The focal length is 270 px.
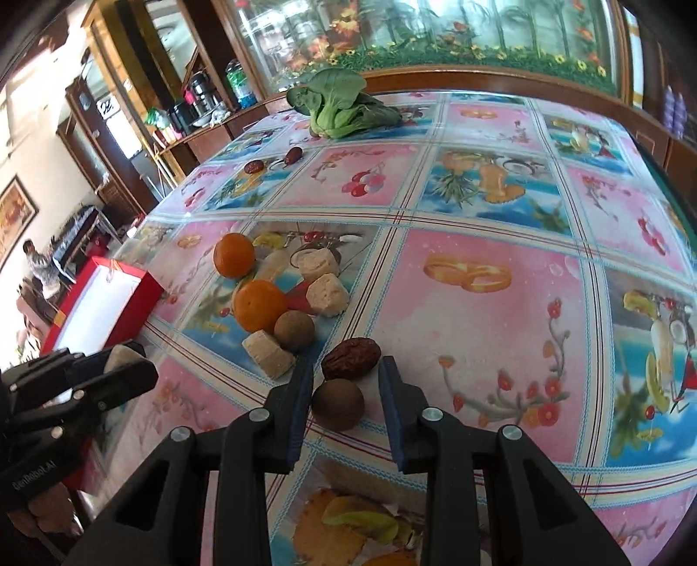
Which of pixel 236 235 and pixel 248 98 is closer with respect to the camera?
pixel 236 235

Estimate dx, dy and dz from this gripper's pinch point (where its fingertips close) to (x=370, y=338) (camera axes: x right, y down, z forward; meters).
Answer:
(0.012, -0.014, 0.005)

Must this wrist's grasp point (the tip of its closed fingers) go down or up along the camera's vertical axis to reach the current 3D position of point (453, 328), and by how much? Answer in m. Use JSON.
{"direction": "up", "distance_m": 0.019}

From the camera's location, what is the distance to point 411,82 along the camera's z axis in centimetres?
82.9

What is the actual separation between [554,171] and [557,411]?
0.229 m

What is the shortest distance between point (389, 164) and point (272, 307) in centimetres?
19.2

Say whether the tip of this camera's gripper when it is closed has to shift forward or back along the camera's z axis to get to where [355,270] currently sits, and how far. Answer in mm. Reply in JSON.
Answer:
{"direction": "forward", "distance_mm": 44}

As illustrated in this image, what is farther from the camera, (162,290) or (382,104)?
(382,104)

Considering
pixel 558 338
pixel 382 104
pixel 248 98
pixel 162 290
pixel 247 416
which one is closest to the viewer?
pixel 247 416

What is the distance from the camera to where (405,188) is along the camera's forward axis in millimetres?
213

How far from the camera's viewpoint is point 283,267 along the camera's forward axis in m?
0.195

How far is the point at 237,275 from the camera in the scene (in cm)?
19.3

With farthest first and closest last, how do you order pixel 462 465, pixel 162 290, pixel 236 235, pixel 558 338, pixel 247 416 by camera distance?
pixel 162 290 > pixel 236 235 > pixel 558 338 > pixel 247 416 > pixel 462 465

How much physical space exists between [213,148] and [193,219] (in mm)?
1398

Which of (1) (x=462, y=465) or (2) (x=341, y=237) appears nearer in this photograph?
(1) (x=462, y=465)

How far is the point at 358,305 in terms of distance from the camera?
0.157m

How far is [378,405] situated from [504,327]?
0.076 m

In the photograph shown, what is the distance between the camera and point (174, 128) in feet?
3.959

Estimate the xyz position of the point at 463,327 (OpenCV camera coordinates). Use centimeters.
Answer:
(6.2, 1.7, 13.0)

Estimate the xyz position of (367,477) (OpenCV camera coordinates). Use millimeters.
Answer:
(10, 82, 100)

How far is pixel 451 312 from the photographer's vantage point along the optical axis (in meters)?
0.137

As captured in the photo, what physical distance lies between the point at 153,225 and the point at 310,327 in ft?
1.256

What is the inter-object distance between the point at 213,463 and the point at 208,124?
169.0 centimetres

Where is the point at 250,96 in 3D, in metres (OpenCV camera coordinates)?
(-0.513, -1.074, 1.099)

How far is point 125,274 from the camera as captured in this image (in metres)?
0.261

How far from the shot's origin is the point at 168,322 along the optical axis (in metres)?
0.200

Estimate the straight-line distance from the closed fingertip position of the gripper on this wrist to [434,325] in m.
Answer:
0.051
